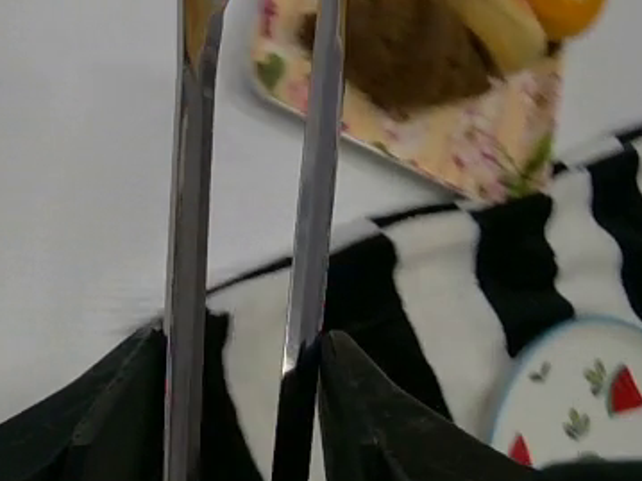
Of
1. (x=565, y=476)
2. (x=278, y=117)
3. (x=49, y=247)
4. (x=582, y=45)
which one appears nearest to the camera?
(x=565, y=476)

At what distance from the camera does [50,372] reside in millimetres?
299

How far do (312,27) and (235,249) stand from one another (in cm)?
13.9

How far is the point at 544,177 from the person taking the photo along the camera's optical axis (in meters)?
0.454

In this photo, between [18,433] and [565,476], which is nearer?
[565,476]

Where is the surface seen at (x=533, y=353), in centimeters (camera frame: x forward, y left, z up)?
(42.1, -12.5, -6.7)

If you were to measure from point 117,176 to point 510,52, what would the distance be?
0.776 ft

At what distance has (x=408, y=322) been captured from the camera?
15.41 inches

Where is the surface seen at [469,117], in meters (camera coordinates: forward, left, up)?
(0.450, -0.093, 0.077)

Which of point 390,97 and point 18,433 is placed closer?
point 18,433

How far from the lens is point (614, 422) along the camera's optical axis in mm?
451

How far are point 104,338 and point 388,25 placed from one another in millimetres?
218

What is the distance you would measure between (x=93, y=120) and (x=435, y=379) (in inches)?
8.94

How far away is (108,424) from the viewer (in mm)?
91

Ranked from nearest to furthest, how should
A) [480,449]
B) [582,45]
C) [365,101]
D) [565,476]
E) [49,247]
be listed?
[565,476]
[480,449]
[49,247]
[365,101]
[582,45]

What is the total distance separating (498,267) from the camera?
0.428 m

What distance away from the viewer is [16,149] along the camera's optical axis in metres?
0.310

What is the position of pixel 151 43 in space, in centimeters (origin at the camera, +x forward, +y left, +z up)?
(35.5, 8.7, 10.0)

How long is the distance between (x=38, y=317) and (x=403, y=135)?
0.761 feet

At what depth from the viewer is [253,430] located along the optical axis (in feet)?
1.092

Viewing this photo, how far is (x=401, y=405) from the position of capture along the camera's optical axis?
98 millimetres

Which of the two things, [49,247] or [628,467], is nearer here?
[628,467]

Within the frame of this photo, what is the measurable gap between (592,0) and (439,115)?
13.2 cm
